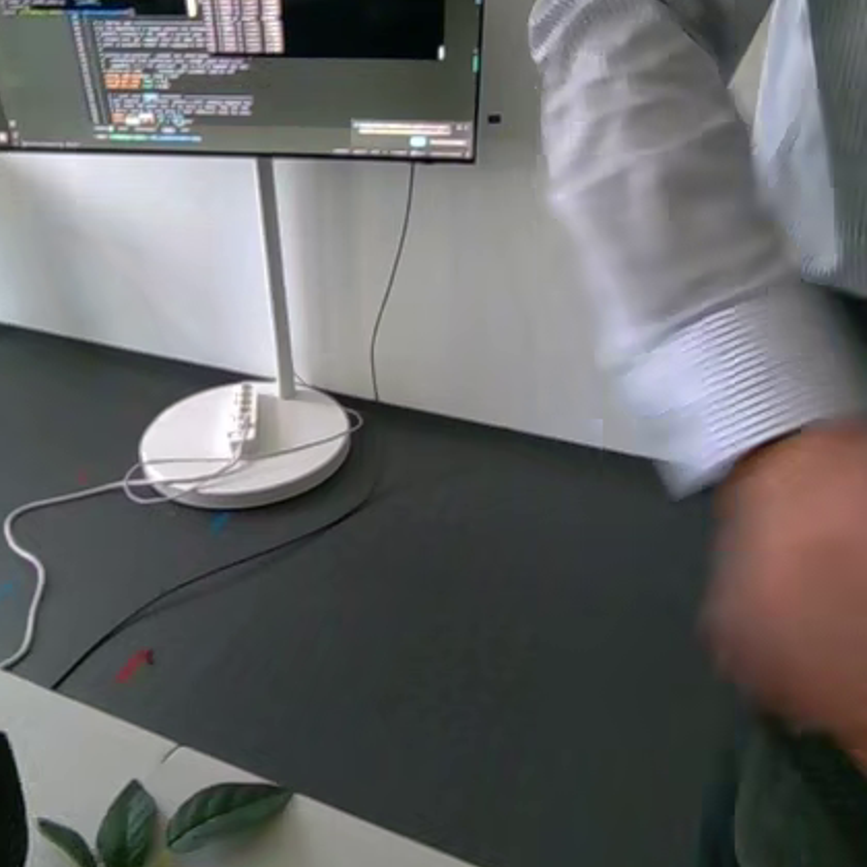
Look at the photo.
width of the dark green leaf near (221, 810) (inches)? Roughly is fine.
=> 1 inch
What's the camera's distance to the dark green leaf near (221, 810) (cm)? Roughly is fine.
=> 45 centimetres
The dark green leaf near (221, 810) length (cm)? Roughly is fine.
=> 6 centimetres
